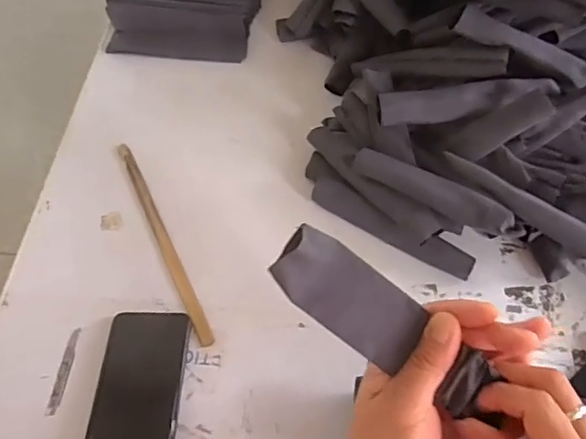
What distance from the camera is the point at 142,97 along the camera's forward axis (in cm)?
69.3

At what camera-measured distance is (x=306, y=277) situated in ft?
1.030

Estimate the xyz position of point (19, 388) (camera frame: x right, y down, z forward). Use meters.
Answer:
(-0.259, 0.160, 0.532)

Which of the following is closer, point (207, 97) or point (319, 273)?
point (319, 273)

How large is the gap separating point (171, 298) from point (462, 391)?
1.113ft

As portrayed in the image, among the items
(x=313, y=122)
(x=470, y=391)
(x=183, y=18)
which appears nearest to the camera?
(x=470, y=391)

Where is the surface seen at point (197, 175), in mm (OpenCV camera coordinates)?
(-109, -51, 625)

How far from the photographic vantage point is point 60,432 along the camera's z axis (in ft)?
1.697

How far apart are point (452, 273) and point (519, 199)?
0.328ft

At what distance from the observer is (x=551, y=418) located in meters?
0.284

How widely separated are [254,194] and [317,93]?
6.73 inches

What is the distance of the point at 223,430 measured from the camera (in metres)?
0.513

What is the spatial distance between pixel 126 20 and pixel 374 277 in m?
0.580

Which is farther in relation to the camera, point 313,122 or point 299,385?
point 313,122

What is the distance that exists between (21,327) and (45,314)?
0.024 meters

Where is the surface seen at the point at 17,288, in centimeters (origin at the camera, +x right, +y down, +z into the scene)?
(-28.9, 7.2, 58.3)

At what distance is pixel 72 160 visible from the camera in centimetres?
65.6

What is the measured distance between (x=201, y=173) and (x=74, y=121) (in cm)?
18.9

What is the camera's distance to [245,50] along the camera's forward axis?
0.731 m

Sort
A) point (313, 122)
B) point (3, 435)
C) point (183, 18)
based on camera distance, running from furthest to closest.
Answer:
point (183, 18) → point (313, 122) → point (3, 435)

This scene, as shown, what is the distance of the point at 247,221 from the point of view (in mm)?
587

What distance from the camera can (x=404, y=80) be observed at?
0.622m

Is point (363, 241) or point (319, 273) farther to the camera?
point (363, 241)
